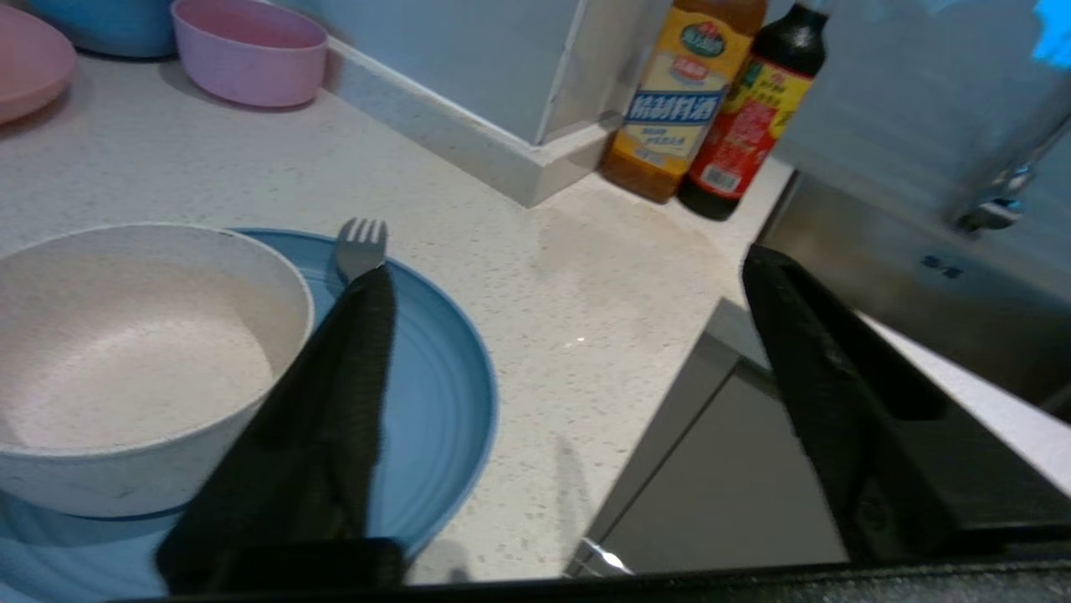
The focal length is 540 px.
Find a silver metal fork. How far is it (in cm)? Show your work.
Pixel: (361, 248)
Edges: (333, 250), (386, 253)
Size in pixels = sqrt((386 - 333)**2 + (253 - 250)**2) = 53 px
True size ~ 2.8 cm
Depth = focal length * true size / size in pixels = 540 * 2.8 / 53 = 28.5 cm
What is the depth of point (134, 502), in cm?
17.5
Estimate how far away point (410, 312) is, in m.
0.292
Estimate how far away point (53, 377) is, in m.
0.218
